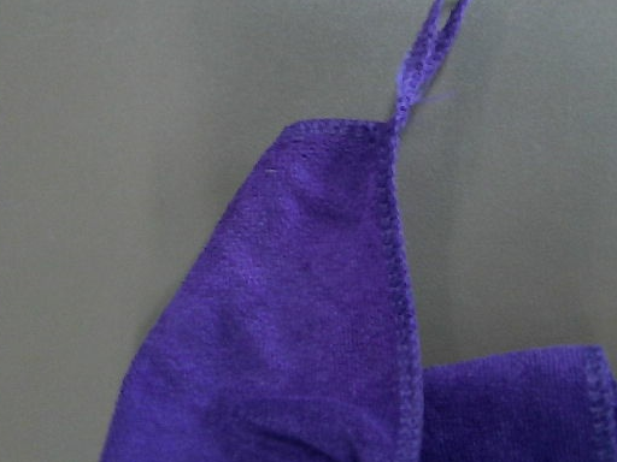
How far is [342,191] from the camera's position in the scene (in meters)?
0.16

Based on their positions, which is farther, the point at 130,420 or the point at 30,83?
the point at 30,83

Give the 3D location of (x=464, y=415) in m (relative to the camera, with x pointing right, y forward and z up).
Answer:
(0.042, 0.149, -0.050)

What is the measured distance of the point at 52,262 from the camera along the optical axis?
17.7 centimetres

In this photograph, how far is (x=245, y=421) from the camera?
0.15 metres

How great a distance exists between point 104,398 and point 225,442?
2.04 inches

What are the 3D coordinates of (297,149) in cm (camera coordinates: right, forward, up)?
(-0.3, 15.7, 2.3)

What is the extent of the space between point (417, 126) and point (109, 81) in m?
0.10

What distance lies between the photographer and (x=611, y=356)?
0.16 meters

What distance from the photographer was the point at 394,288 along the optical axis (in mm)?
149

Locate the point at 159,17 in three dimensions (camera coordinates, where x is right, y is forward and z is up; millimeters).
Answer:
(-45, 170, 65)

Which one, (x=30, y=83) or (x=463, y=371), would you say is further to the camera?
(x=30, y=83)

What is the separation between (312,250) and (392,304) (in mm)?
27

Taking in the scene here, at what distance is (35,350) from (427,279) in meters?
0.12

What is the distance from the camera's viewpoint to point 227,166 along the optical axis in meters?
0.17

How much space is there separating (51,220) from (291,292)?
0.08 metres

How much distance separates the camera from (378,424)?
0.463ft

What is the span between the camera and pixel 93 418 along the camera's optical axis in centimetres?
17.8

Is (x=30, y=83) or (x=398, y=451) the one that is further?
(x=30, y=83)

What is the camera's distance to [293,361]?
0.496 ft

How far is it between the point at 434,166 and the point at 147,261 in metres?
0.09
